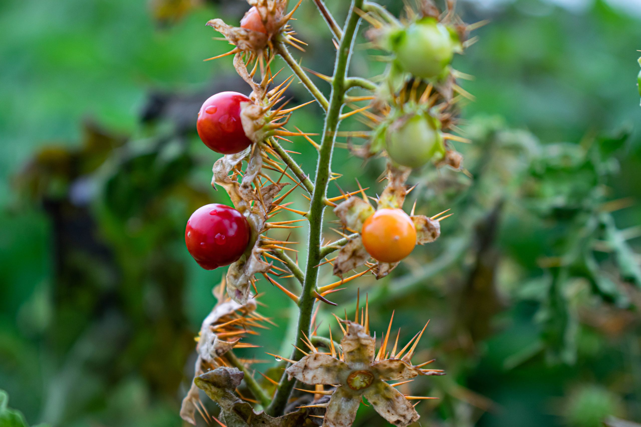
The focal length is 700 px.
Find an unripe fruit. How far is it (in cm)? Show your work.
Position in the image: (424, 48)
Edge pixels: (392, 48), (454, 47)
Span in the image = √((454 - 392)² + (48 - 47)²) = 62 px
Physical span ≈ 1.3 cm
Distance = focal length · physical span / span in the image = 700 · 1.3 / 62 = 14.7 cm
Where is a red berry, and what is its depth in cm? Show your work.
Position in the image: (216, 236)
Edge pixels: (191, 255), (242, 214)
Span in the image = √((242 - 191)² + (255 - 214)²) = 65 px
Physical span ≈ 1.6 cm
Distance = focal length · physical span / span in the image = 700 · 1.6 / 65 = 17.2 cm
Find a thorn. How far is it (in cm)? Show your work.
Position in the image: (341, 282)
Edge pixels: (320, 291), (373, 268)
Span in the image = √((373 - 320)² + (291 - 268)²) = 58 px
Physical span ≈ 1.5 cm
Distance = focal length · physical span / span in the image = 700 · 1.5 / 58 = 18.1 cm
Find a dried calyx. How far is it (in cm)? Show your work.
Position in the image: (384, 228)
Edge pixels: (336, 275), (411, 189)
Span in the image = √((411 - 336)² + (275 - 189)²) = 114 px
Physical span ≈ 2.6 cm
Distance = focal length · physical span / span in the image = 700 · 2.6 / 114 = 16.0 cm
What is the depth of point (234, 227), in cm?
17.3
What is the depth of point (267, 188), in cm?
17.9
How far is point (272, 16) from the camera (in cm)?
16.8
